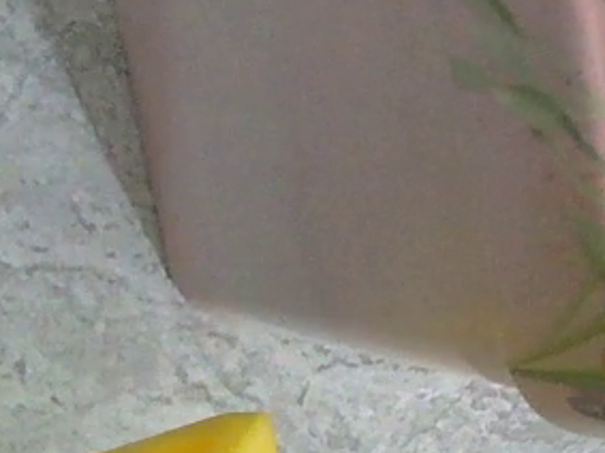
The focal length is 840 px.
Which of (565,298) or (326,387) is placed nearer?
(565,298)

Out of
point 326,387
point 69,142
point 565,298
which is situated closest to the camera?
point 565,298

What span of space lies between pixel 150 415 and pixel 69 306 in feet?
0.071

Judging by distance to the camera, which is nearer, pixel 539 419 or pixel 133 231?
pixel 133 231

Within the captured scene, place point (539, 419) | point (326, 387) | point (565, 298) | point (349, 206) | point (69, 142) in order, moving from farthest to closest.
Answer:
point (539, 419) > point (326, 387) > point (69, 142) > point (349, 206) > point (565, 298)

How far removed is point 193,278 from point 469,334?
2.31 inches

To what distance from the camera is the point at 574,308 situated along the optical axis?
0.071 m

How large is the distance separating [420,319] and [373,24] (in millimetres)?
31

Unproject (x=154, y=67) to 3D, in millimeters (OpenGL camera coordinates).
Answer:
(-21, 23, -124)

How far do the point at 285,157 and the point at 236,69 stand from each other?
0.045ft

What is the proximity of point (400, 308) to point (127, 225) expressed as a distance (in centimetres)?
5.7

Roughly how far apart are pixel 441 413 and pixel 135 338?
0.067m

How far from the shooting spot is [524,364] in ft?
0.255

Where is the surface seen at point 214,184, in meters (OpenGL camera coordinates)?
(-0.012, 0.006, -0.118)

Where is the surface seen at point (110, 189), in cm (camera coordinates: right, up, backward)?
(-2.8, 0.6, -13.2)

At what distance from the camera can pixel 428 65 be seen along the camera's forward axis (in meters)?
0.078

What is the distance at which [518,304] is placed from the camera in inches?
3.00

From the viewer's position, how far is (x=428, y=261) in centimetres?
8.5

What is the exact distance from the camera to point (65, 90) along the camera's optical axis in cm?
12.8

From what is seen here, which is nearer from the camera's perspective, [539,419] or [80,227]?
[80,227]

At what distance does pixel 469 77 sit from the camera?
7.4cm

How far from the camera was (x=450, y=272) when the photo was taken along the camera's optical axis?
0.273ft

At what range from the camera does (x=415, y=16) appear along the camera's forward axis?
0.254 feet
